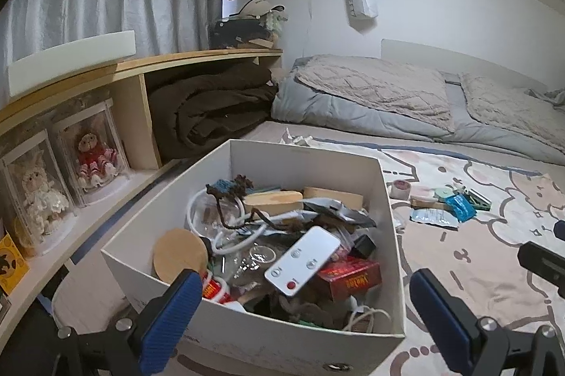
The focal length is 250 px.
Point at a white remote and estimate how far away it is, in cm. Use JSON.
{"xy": [301, 261], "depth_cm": 25.1}
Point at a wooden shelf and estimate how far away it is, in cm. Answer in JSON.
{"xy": [116, 69], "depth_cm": 34.7}
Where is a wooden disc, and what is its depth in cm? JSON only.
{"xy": [180, 254], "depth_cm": 24.3}
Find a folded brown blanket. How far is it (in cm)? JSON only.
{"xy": [212, 110], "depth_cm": 59.1}
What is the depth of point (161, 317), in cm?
7.0
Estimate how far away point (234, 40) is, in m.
1.062
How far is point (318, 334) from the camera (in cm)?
14.2
